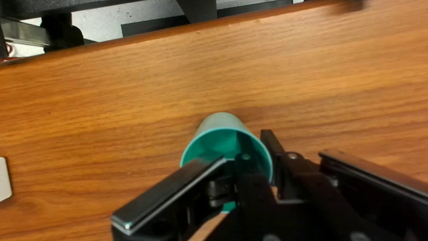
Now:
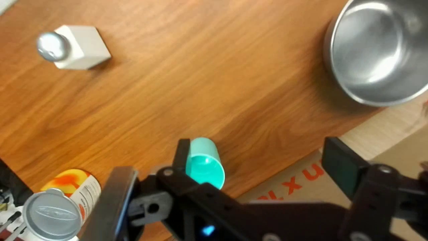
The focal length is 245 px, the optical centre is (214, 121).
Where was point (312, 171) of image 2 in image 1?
out of view
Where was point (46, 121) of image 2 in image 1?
out of view
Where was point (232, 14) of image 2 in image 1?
hidden
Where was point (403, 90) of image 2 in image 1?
out of view
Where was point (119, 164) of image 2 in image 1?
out of view
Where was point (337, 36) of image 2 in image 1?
out of view
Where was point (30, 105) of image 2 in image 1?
out of view
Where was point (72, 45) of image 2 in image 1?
out of view
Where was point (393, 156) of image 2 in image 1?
out of view
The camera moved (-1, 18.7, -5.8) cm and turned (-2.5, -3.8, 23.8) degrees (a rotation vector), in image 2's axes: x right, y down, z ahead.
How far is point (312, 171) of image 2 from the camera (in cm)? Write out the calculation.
Same point in image 1: out of view, so can't triangulate
Estimated depth ≈ 32.0 cm
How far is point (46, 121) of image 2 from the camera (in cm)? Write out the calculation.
Same point in image 1: out of view, so can't triangulate
Estimated depth ≈ 29.8 cm
